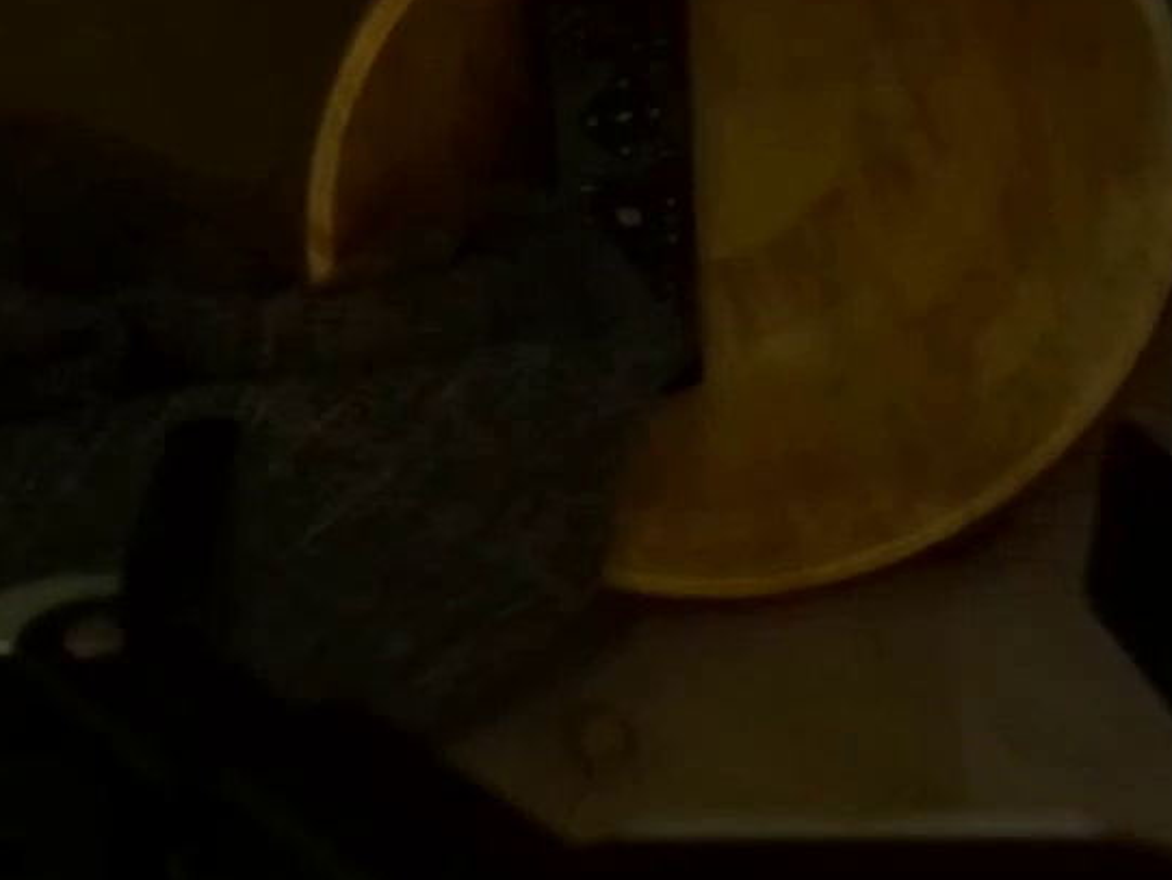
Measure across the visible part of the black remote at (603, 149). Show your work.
Real size ≈ 5.3 cm
Edges: (550, 151), (693, 146)
Size in pixels = √((693 - 550)² + (151 - 146)²) = 143 px
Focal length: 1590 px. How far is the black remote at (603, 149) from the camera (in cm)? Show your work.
Distance = focal length × real size / size in pixels = 1590 × 5.3 / 143 = 58.9 cm
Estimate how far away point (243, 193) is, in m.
0.595
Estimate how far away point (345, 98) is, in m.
0.488
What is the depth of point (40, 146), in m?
0.563
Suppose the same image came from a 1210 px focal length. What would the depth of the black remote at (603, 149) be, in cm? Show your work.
Distance = focal length × real size / size in pixels = 1210 × 5.3 / 143 = 44.8 cm
